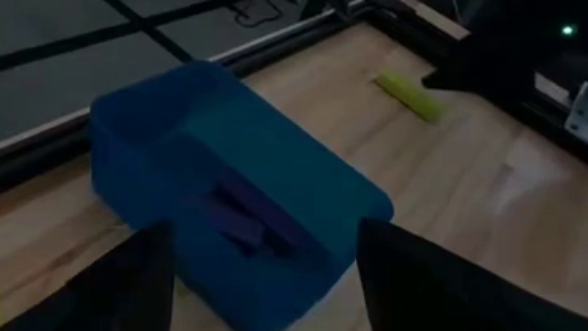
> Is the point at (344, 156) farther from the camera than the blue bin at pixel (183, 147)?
yes
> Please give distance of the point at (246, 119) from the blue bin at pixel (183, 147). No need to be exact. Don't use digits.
fifty-seven millimetres
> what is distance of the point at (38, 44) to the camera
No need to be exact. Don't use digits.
one thousand seven hundred nineteen millimetres
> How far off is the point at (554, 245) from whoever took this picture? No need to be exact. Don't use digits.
five hundred nineteen millimetres
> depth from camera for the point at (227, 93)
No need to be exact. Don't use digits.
three hundred ninety-seven millimetres
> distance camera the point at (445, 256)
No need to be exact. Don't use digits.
ninety millimetres
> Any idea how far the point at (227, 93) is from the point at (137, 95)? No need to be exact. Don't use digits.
seventy-seven millimetres
